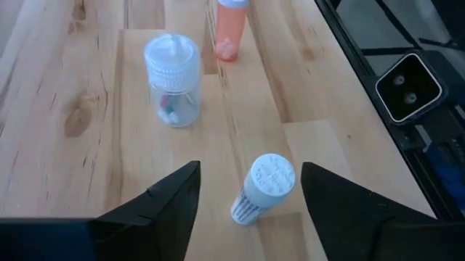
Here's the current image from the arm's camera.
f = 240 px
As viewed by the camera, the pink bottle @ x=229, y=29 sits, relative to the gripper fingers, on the left.
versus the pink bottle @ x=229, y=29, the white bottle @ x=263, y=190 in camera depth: closer
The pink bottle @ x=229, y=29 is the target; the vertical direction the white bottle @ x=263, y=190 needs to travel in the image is up.
